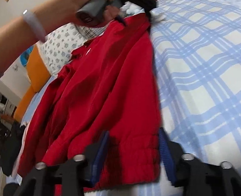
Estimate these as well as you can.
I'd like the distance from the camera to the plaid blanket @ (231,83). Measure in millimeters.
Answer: 93 millimeters
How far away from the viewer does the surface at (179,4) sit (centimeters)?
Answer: 31.4 centimeters
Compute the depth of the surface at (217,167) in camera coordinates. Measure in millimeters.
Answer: 57 millimeters
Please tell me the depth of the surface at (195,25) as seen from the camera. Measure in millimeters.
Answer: 190 millimeters
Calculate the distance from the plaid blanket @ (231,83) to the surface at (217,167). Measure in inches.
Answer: 3.2 inches
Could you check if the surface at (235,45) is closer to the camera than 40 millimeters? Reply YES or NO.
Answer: NO
